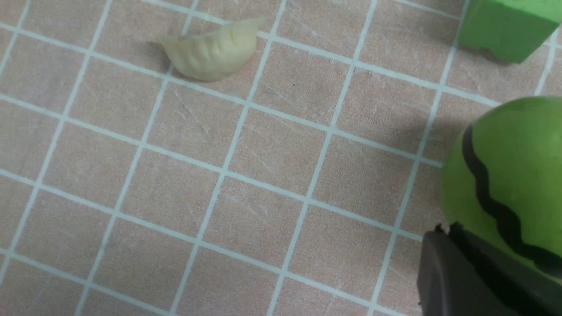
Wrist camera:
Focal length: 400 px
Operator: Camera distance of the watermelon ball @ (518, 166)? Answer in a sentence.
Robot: The distance from the camera to the watermelon ball @ (518, 166) comes out to 0.145m.
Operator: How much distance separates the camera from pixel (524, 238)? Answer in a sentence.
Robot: In camera coordinates, pixel (524, 238) has a depth of 0.144m.
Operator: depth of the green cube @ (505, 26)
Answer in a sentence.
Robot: The picture puts the green cube @ (505, 26) at a depth of 0.194m.
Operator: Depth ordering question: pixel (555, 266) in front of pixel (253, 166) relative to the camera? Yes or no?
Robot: Yes.
